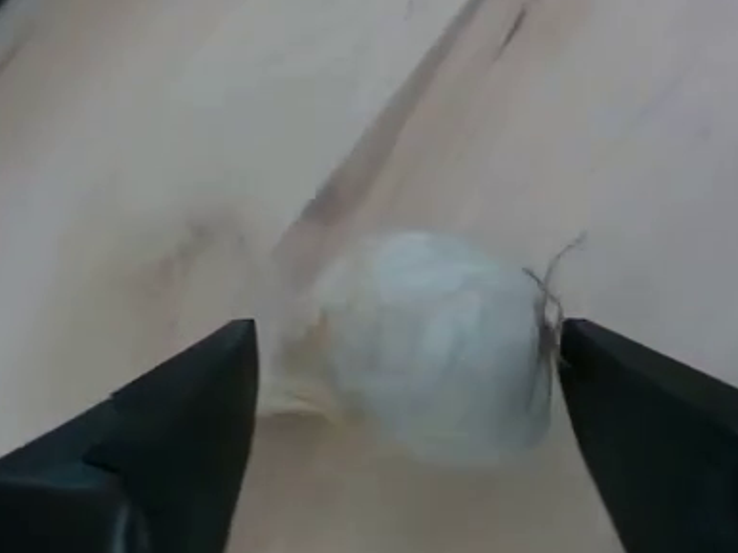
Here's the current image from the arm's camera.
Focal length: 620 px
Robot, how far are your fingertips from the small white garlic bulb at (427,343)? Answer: I'd put it at 13 mm.
